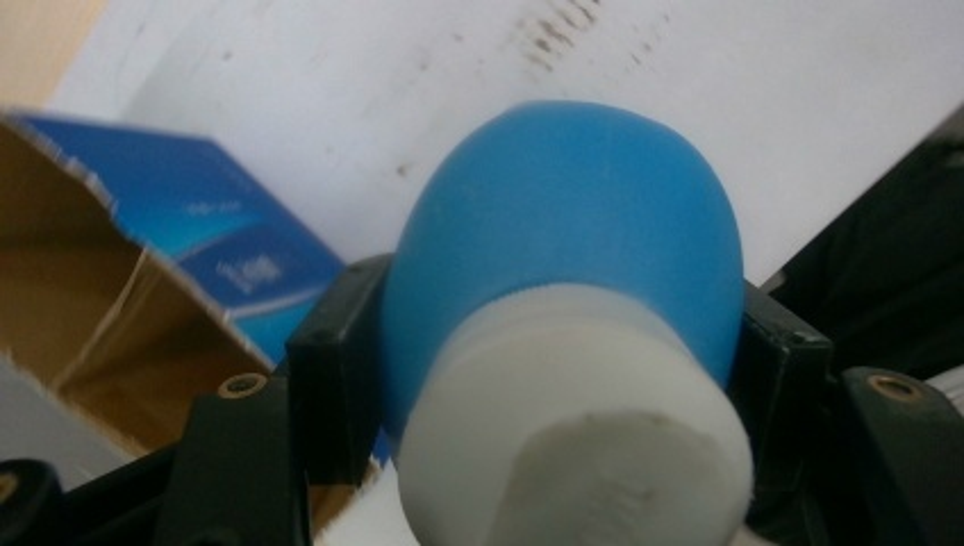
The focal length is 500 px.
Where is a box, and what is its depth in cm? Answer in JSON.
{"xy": [155, 280], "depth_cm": 25.5}
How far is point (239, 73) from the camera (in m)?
0.369
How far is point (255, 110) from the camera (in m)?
0.373
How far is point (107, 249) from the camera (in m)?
0.336
